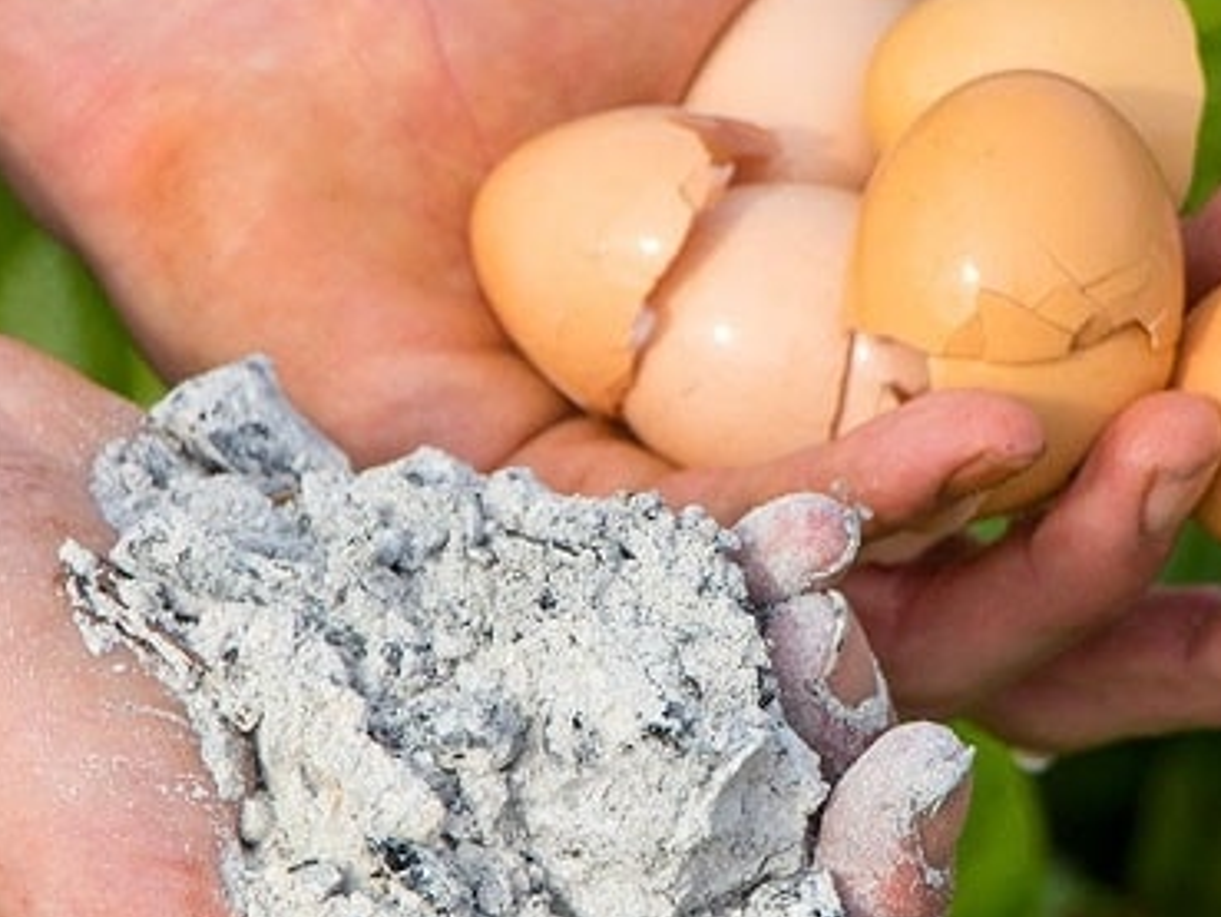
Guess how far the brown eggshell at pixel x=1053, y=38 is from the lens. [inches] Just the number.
28.5
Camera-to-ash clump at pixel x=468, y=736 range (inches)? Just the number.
24.4
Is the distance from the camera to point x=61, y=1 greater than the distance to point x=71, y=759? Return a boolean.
true
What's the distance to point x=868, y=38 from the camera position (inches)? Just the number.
29.7
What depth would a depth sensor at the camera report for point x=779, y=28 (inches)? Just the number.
29.8
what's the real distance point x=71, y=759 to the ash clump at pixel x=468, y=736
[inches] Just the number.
1.9
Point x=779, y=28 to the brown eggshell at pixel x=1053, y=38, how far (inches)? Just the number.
2.0
